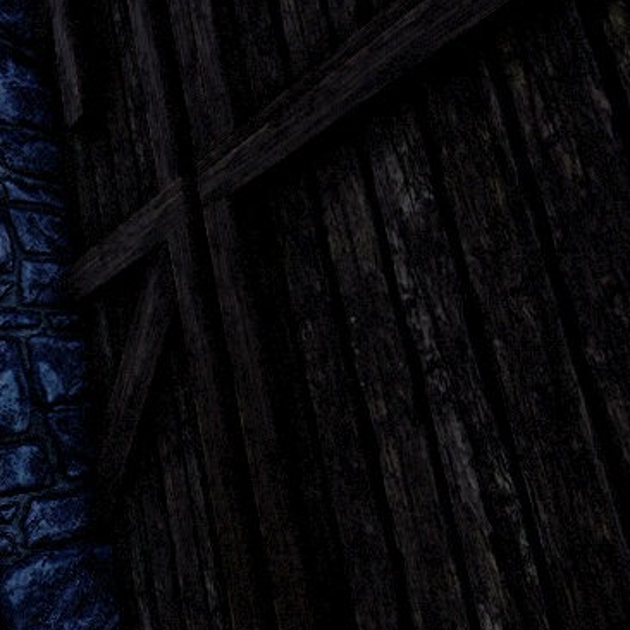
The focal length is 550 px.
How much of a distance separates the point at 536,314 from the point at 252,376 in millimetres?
1011

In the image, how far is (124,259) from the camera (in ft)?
8.74

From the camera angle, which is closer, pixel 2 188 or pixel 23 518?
pixel 23 518

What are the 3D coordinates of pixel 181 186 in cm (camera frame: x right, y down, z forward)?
(-58, -55, 233)

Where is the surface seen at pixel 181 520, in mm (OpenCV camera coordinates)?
(-633, 966, 2515)

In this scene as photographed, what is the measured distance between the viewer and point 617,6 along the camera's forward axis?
1.33 meters

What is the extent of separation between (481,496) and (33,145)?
3.22 metres

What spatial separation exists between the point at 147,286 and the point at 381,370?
4.36 feet

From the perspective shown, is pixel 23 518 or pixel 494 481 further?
pixel 23 518

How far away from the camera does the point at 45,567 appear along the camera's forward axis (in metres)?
2.72

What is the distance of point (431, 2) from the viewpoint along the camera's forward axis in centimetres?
153

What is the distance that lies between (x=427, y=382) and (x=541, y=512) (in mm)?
435

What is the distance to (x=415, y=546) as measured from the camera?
168cm

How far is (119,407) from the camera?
9.07ft

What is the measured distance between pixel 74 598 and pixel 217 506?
128 centimetres

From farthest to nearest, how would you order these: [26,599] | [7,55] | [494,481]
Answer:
[7,55] > [26,599] > [494,481]

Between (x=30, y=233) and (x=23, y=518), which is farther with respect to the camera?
(x=30, y=233)

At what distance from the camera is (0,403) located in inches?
109

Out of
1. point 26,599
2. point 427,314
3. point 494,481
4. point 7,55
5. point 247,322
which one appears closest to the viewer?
point 494,481

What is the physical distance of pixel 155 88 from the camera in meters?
2.45

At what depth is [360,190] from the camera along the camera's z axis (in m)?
1.81

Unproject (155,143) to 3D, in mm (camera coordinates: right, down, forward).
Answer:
(-733, -778, 2460)

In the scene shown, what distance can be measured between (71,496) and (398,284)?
2271 millimetres
